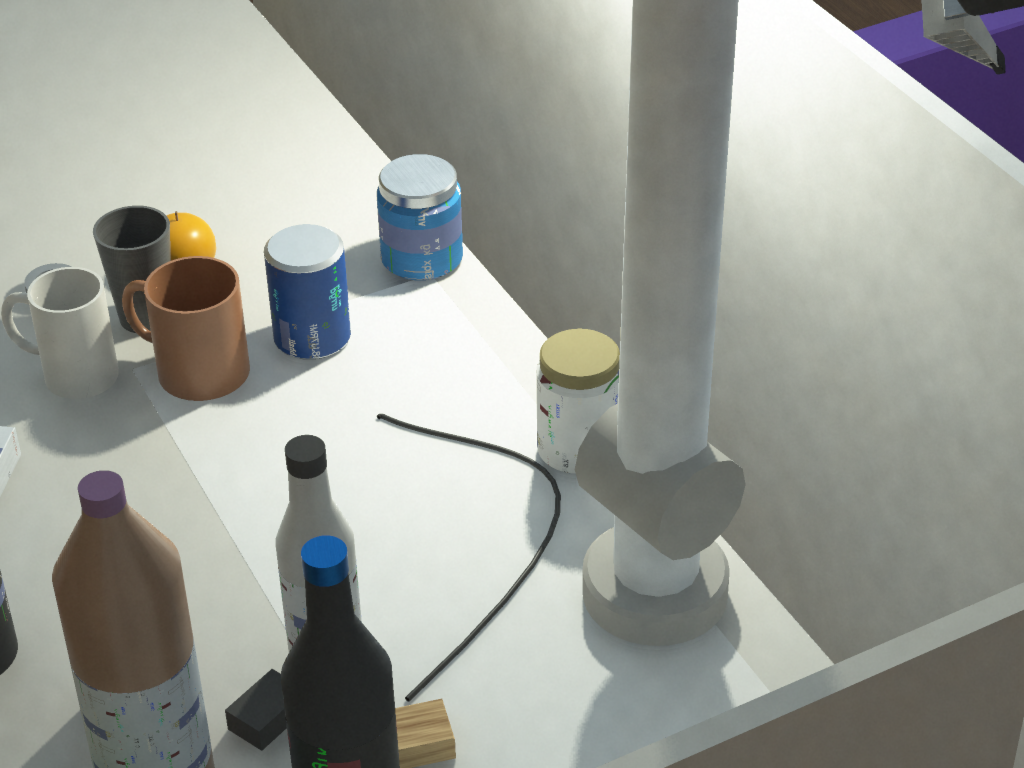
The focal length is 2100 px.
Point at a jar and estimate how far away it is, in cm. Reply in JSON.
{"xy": [573, 392], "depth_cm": 179.0}
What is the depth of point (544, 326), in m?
2.635
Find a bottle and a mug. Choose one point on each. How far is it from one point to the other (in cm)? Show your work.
Bottle: at (337, 674), depth ~ 139.2 cm
Mug: at (197, 338), depth ~ 189.2 cm
Difference across the image ~ 28.8 cm
Depth difference = 189.2 - 139.2 = 50.0 cm
Straight-line distance = sqrt(difference across the image**2 + depth difference**2) = sqrt(28.8**2 + 50.0**2) = 57.7 cm
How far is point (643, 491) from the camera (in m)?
1.605
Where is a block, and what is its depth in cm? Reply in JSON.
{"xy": [259, 712], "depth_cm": 161.8}
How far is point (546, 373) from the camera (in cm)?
179.6
